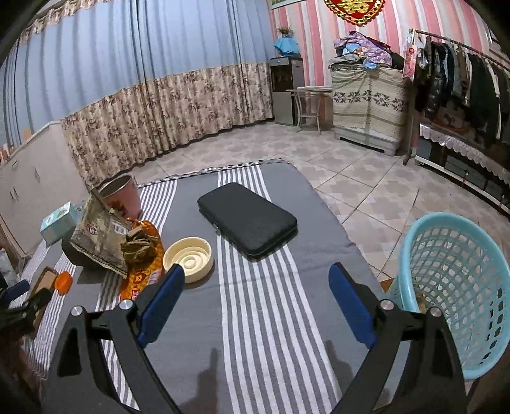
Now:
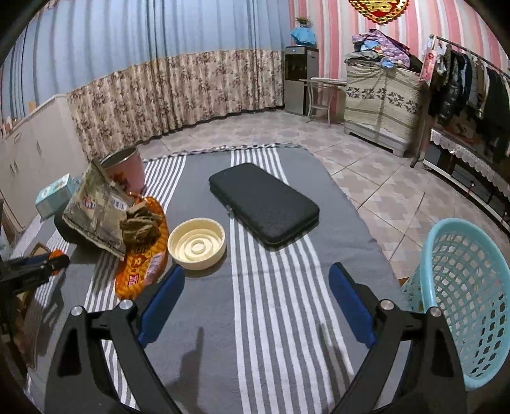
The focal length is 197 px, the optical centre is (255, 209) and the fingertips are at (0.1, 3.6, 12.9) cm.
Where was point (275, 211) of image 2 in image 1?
[256, 225]
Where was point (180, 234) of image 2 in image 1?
[174, 252]
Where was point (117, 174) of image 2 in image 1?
[115, 202]
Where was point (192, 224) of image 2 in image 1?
[183, 242]
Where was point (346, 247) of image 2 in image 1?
[323, 253]
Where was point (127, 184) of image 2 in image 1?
[124, 210]
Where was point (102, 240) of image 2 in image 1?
[106, 261]
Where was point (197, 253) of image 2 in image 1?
[189, 268]
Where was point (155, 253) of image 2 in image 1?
[153, 270]
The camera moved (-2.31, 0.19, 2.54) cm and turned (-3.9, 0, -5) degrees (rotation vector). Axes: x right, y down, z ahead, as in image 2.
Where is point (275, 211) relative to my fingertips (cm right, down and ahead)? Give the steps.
Match in image 1: (256, 225)
Lens distortion: small
With the camera's turn undone = (256, 225) rotated by (3.9, 0, 5) degrees = (255, 212)
Disparity in x = 255 − 275 = -20 px
Pixels from centre = 255 − 255 = 0 px
Depth = (focal length × move right − pixels from centre × move ahead) ÷ disparity = (197 × (-2.31) − 0 × 2.54) ÷ (-20) = (-455.07 − 0) ÷ (-20) = -455.07 ÷ (-20) = 22.8 cm
Right of the camera = (x − centre x) × depth ÷ focal length = (275 − 255) × 22.8 ÷ 197 = 2.3 cm
Down from the camera = (y − centre y) × depth ÷ focal length = (211 − 209) × 22.8 ÷ 197 = 0.2 cm
Offset = (right, down, depth) − fingertips = (2.3, 0.2, 22.8) − (0.1, 3.6, 12.9) = (2.2, -3.4, 9.9) cm
Between the fingers? no
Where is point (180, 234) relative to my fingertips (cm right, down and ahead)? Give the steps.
Match in image 1: (174, 252)
Lens distortion: small
With the camera's turn undone = (174, 252) rotated by (3.9, 0, 5) degrees = (172, 231)
Disparity in x = 172 − 180 = -8 px, too small to triangulate
Depth by eye ≈ 20.4 cm
Right of the camera ≈ -8.2 cm
Down from the camera ≈ 2.8 cm
Offset = (right, down, depth) − fingertips = (-8.2, 2.8, 20.4) − (0.1, 3.6, 12.9) = (-8.3, -0.8, 7.5) cm
Between the fingers? no
